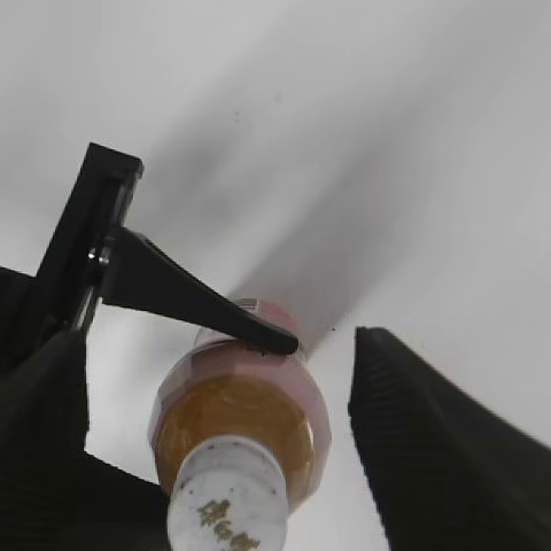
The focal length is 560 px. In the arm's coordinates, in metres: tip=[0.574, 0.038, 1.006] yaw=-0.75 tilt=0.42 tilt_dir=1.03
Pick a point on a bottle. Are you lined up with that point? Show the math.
Bottle: pixel (241, 414)
Spot straight below the gripper: (238, 322)
Error right in the picture ≈ 0.002 m
Error up in the picture ≈ -0.027 m
Picture right, in the arm's axes = (cos(yaw), sin(yaw)) = (cos(-0.75), sin(-0.75)) = (0.732, -0.682)
Picture up, in the arm's axes = (-sin(yaw), cos(yaw)) = (0.682, 0.732)
Move = error right × picture right + error up × picture up = 0.002 × (0.732, -0.682) + (-0.027) × (0.682, 0.732) = (-0.017, -0.021) m
Goal = tip + move = (0.574, 0.038) + (-0.017, -0.021) = (0.557, 0.017) m
Distance to move = √((-0.017)² + (-0.021)²) = 0.027 m
Lined up (within 0.02 m)? 0.027 ≥ 0.02, so no
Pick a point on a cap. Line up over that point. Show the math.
Cap: pixel (230, 505)
Spot straight below the gripper: (238, 322)
Error right in the picture ≈ 0.000 m
Error up in the picture ≈ -0.042 m
Picture right, in the arm's axes = (cos(yaw), sin(yaw)) = (cos(-0.75), sin(-0.75)) = (0.732, -0.682)
Picture up, in the arm's axes = (-sin(yaw), cos(yaw)) = (0.682, 0.732)
Move = error right × picture right + error up × picture up = 0.000 × (0.732, -0.682) + (-0.042) × (0.682, 0.732) = (-0.029, -0.031) m
Goal = tip + move = (0.574, 0.038) + (-0.029, -0.031) = (0.545, 0.007) m
Distance to move = √((-0.029)² + (-0.031)²) = 0.042 m
Lined up before moving (within 0.02 m)? 0.042 ≥ 0.02, so no
